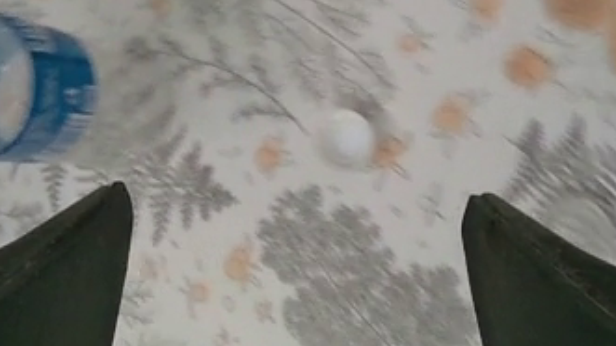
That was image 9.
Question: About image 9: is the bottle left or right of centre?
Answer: Left.

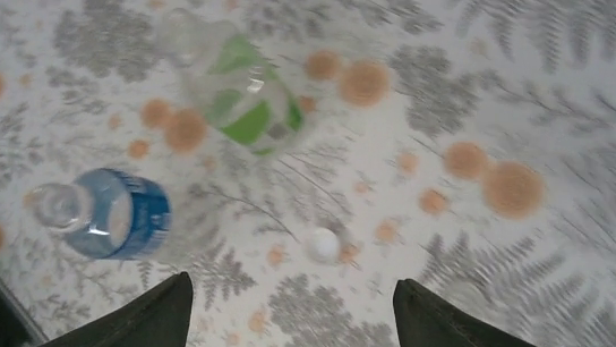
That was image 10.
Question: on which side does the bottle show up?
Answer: Left.

